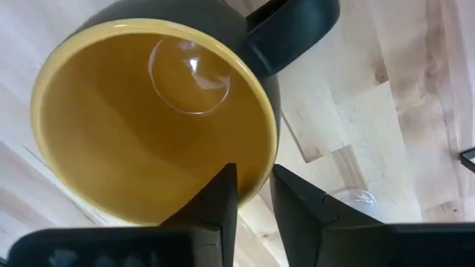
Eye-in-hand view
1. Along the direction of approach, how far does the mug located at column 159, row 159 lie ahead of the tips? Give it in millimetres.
The mug located at column 159, row 159 is 36 mm ahead.
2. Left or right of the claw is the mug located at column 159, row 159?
Pretty sure it's left.
